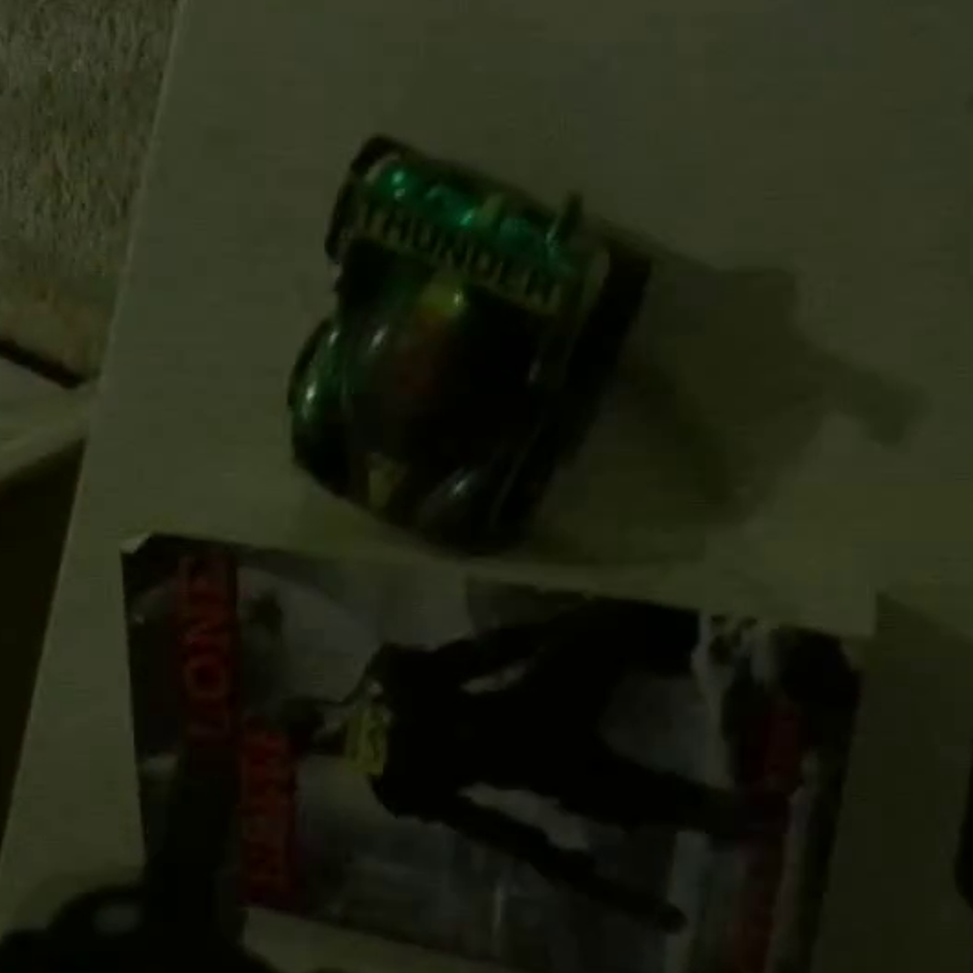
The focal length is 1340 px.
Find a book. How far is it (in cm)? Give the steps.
Location: (495, 772)
Opposite edges: (135, 708), (832, 836)
Size in the image = √((832 − 135)² + (836 − 708)²) = 709 px
True size ≈ 17.0 cm
Distance = focal length × true size ÷ size in the image = 1340 × 17.0 ÷ 709 = 32.1 cm
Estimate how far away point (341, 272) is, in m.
0.274
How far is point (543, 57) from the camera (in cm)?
28.1
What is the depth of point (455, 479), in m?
0.288
